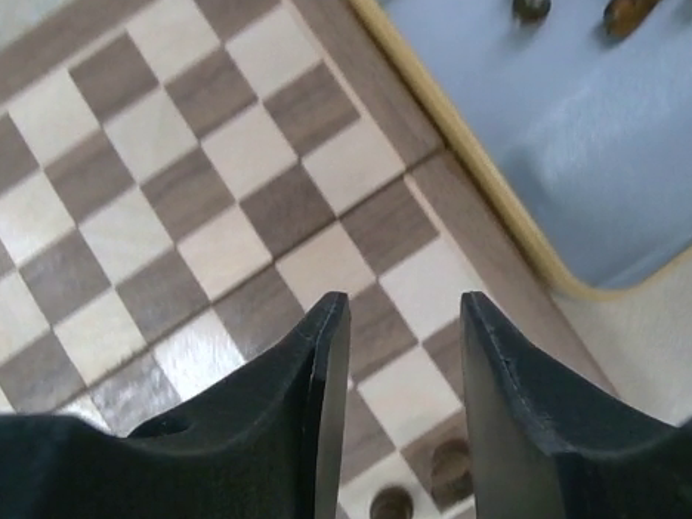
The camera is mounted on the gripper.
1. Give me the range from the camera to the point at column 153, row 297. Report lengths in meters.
0.269 m
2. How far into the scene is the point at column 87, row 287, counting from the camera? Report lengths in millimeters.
273 mm
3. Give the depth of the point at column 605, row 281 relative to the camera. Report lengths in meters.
0.262 m
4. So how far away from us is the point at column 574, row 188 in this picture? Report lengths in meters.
0.266 m
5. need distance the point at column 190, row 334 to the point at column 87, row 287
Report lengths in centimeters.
4.7 cm
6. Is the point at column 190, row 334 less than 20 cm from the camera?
no
